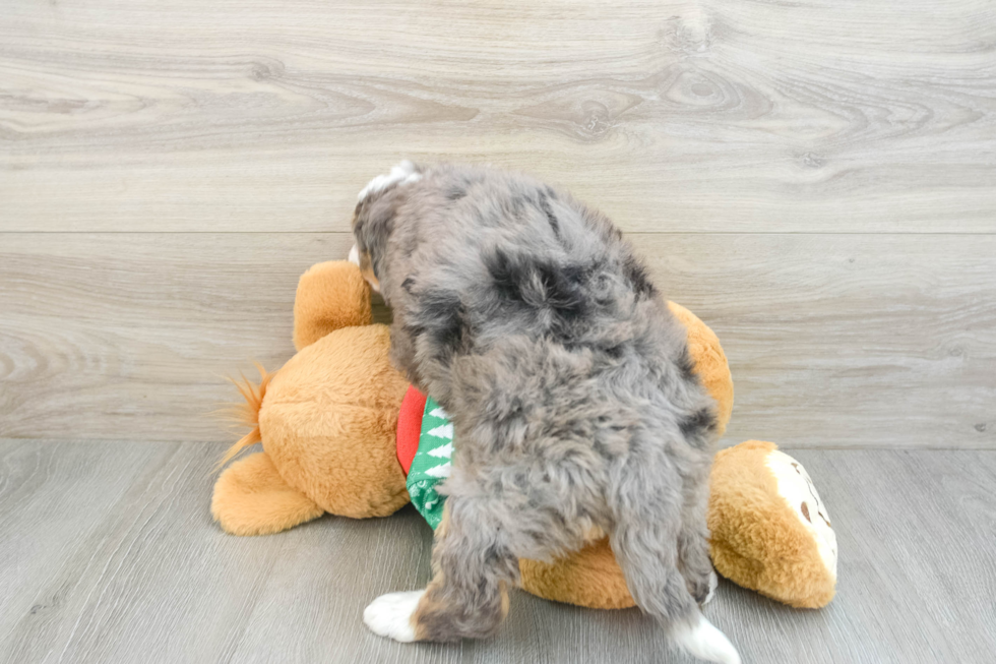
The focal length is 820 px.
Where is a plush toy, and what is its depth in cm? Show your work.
Location: (384, 460)
Opposite edges: (242, 394), (816, 546)
Apparent span = √((816 − 242)² + (546 − 394)²) = 594 px
Actual span ≈ 42.0 cm
Depth = focal length × actual span ÷ apparent span = 820 × 42.0 ÷ 594 = 58.0 cm
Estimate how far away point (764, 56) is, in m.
0.60
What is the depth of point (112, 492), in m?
0.66
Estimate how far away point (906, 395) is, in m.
0.69
